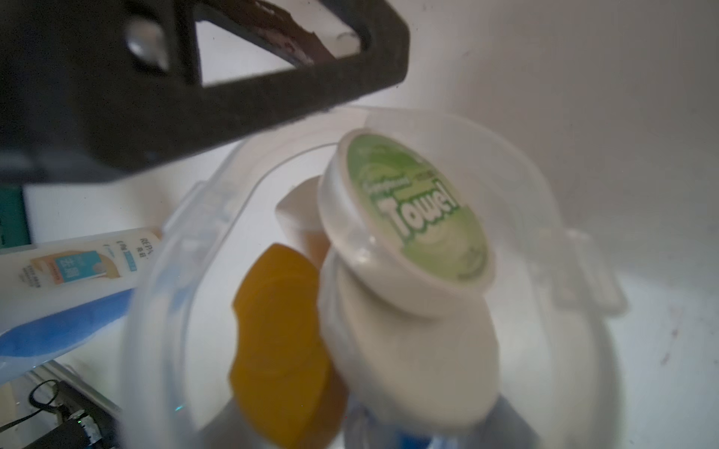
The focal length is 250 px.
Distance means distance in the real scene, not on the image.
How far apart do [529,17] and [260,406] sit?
0.589 feet

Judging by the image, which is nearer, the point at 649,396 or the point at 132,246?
the point at 649,396

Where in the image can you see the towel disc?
(424, 209)

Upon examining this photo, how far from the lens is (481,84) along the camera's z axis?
131 mm

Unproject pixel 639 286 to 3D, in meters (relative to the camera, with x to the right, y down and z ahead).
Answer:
(0.133, 0.030, 0.122)

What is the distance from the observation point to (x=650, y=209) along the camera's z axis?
116 millimetres

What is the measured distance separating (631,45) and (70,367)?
0.649 m

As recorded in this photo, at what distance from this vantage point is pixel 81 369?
0.347 m

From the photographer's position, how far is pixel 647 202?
0.381ft

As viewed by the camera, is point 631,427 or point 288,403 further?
point 631,427

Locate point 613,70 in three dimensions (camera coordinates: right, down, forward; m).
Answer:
(0.112, -0.063, 0.113)

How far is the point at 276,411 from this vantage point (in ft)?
0.197

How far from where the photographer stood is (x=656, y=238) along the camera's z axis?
117mm

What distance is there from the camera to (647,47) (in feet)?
0.357

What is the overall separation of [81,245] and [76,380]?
340 mm

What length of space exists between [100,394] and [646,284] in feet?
1.878

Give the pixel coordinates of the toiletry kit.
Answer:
[408,350]

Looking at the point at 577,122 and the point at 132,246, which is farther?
the point at 132,246

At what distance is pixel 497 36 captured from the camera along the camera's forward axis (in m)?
0.126

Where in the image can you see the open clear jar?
[545,194]
